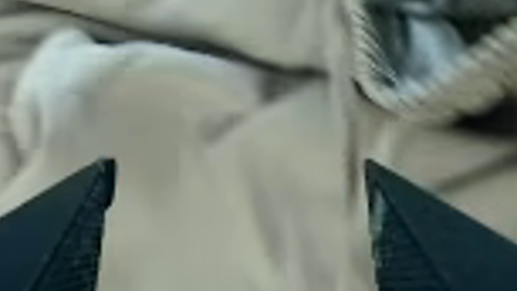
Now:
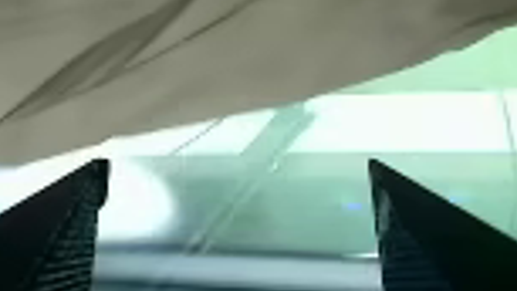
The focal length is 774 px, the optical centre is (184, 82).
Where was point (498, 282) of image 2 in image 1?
on the gripper
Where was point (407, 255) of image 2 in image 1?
on the gripper
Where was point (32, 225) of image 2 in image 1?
on the gripper
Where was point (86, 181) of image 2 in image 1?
on the gripper
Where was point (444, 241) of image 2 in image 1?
on the gripper
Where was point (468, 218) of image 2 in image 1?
on the gripper
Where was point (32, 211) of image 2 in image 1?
on the gripper
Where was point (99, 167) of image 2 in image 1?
on the gripper
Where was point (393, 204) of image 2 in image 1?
on the gripper
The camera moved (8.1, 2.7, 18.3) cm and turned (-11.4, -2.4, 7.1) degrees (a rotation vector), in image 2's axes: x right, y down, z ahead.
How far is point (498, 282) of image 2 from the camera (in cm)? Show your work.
Same point in image 1: it moves with the camera, so can't triangulate
Estimated depth ~ 11.0 cm
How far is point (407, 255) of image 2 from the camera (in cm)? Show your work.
Same point in image 1: it moves with the camera, so can't triangulate
Estimated depth ~ 14.1 cm
